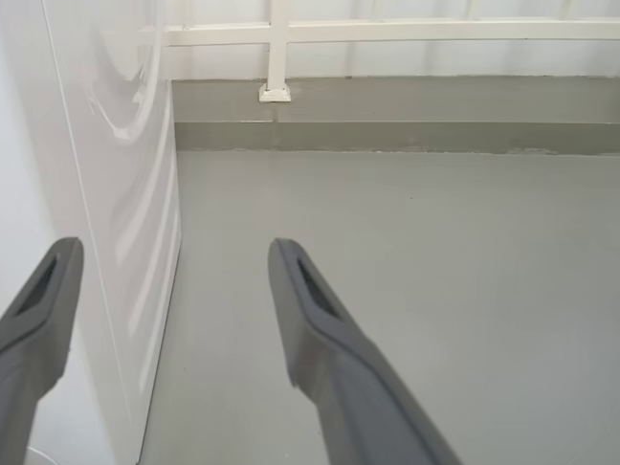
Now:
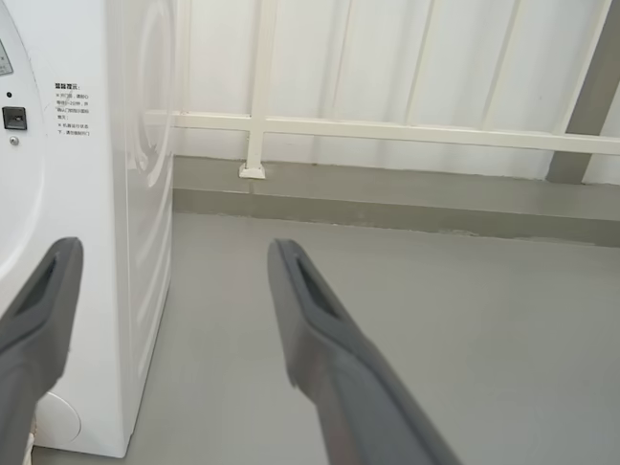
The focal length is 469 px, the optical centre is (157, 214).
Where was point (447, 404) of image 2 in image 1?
[543, 390]
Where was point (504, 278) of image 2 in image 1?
[595, 208]
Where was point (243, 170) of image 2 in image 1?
[264, 93]
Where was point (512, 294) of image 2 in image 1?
[607, 228]
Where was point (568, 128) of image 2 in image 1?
out of view
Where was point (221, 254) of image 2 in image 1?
[241, 200]
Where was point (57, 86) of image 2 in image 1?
out of view
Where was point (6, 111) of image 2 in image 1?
out of view
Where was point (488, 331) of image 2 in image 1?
[584, 282]
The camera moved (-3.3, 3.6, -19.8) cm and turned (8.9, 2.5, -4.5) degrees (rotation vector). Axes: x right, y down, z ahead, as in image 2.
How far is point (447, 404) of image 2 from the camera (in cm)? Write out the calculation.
In image 1: (543, 390)
Lens distortion: too large to triangulate
Estimated depth ≈ 72.9 cm
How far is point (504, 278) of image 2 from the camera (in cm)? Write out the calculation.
In image 1: (595, 208)
Lens distortion: too large to triangulate
Estimated depth ≈ 105.2 cm
